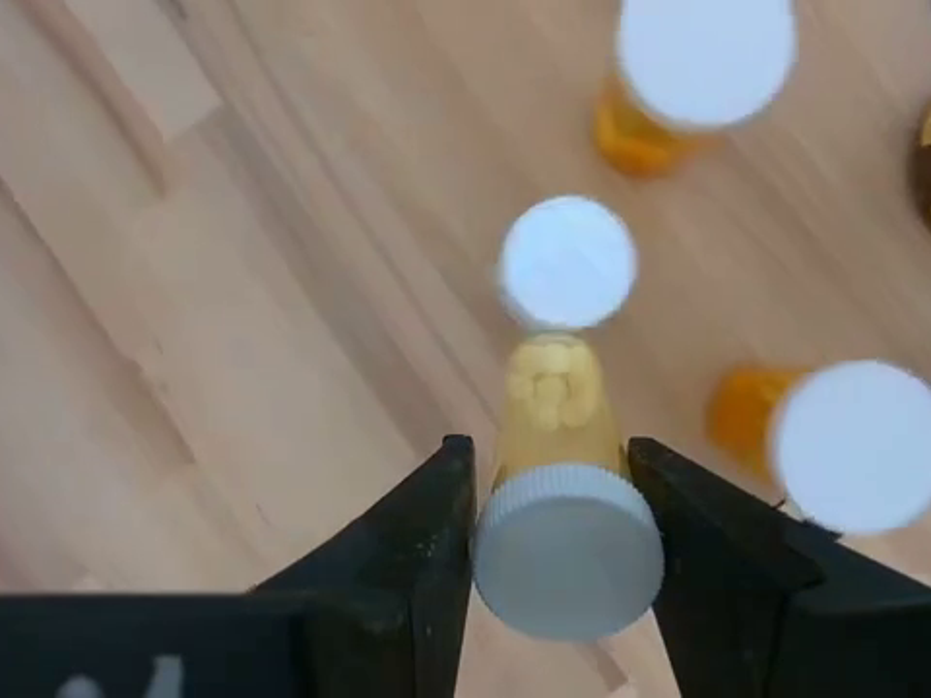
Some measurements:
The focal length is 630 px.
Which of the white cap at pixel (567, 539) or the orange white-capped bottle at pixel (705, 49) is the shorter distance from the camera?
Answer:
The white cap.
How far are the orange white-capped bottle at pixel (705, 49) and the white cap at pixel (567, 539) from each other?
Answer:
0.13 m.
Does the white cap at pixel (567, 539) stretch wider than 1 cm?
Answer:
Yes.
